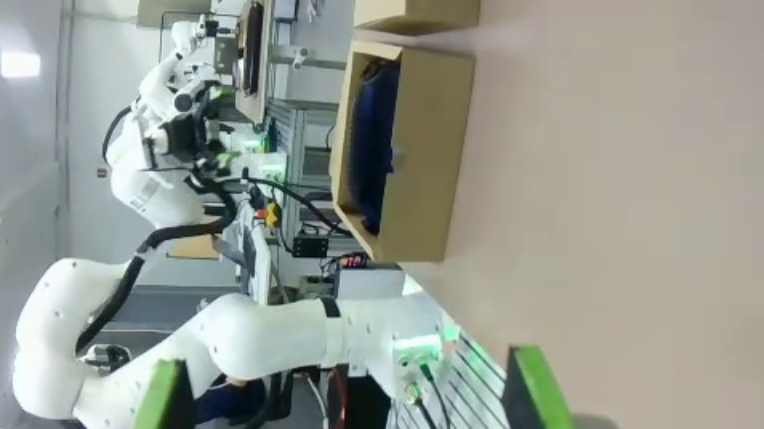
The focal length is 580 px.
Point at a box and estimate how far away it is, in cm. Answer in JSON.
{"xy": [434, 90], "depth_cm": 58.9}
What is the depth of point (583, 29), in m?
0.413
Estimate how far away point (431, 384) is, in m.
0.929
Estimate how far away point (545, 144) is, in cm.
46.9
